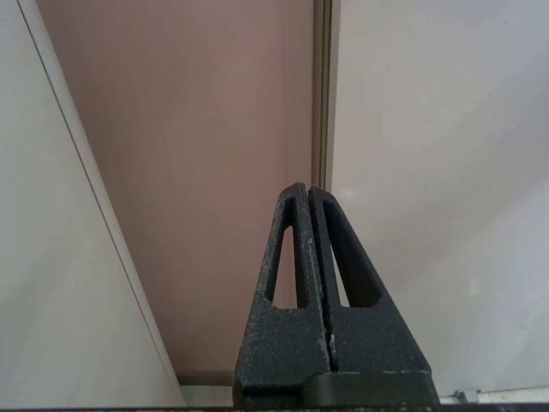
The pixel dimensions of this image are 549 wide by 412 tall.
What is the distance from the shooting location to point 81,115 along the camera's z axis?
52.2 centimetres

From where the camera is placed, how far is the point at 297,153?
0.54 metres

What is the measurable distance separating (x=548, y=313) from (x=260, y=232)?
532 millimetres

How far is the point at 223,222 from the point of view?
622 mm

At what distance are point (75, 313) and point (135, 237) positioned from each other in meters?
0.26

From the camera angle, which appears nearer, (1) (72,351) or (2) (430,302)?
(1) (72,351)

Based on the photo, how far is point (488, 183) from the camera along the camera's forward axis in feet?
1.59

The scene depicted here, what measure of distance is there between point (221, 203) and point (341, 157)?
0.23 metres

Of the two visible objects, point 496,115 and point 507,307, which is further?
point 507,307

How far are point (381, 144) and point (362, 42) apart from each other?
0.400ft

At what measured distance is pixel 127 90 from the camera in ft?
1.64

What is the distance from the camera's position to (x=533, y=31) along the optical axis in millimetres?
383

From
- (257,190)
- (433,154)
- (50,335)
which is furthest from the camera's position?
(257,190)

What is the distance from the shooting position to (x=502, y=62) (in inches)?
15.71

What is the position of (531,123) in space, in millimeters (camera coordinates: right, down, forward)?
(306, -98, 439)

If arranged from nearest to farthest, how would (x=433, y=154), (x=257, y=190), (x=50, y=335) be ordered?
(x=50, y=335)
(x=433, y=154)
(x=257, y=190)

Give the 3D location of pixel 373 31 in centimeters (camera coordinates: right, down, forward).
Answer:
(10.1, -17.8, 37.9)

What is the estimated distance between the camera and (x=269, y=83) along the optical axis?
1.603 feet

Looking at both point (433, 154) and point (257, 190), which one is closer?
point (433, 154)

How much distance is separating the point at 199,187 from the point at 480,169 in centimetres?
39.7

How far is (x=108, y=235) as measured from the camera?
47.4 centimetres

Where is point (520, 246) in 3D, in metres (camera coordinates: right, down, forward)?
(0.369, 0.061, 0.551)

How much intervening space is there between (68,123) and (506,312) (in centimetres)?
73.1
